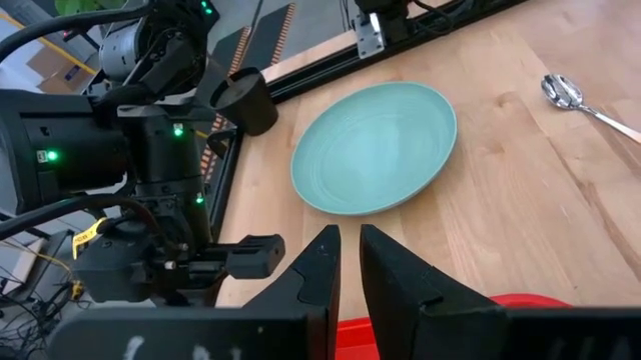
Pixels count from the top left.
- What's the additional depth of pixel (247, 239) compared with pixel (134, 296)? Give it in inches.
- 2.0 in behind.
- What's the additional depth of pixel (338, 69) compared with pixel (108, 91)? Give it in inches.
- 16.8 in behind.
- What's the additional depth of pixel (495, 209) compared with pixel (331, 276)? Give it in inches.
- 11.5 in behind.
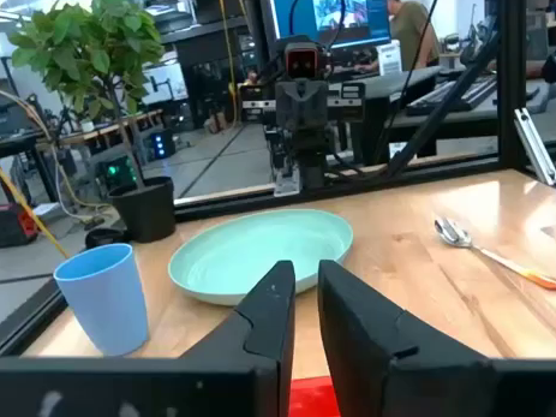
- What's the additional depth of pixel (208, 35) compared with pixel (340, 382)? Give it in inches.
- 194.8 in behind.
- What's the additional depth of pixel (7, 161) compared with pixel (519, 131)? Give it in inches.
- 133.4 in behind.
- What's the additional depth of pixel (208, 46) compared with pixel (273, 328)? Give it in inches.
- 196.8 in behind.
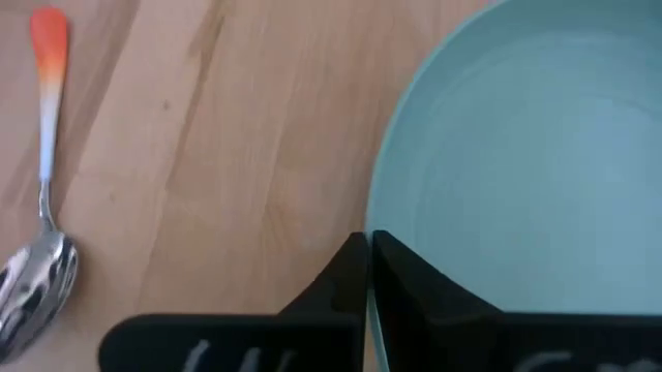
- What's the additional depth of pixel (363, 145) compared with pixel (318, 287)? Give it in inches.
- 4.0 in behind.
